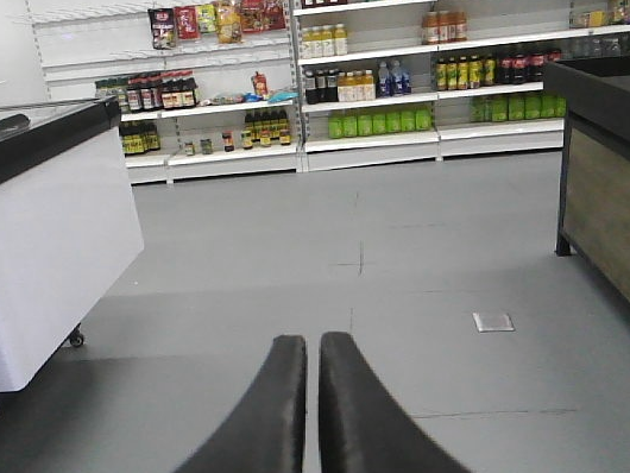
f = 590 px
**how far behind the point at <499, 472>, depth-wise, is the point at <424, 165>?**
2.43 meters.

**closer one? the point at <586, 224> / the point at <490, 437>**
Should be the point at <490, 437>.

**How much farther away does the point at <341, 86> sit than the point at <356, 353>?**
The point at <341, 86> sits 3.73 meters further back.

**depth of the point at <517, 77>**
That's 3.78 meters.

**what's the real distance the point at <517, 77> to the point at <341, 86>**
~1.12 meters

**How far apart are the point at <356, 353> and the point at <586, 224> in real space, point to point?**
My estimate is 2.15 meters.

